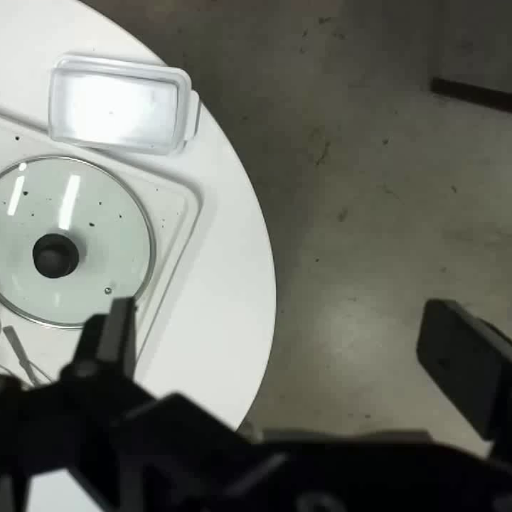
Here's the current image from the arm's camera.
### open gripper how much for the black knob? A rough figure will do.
5 cm.

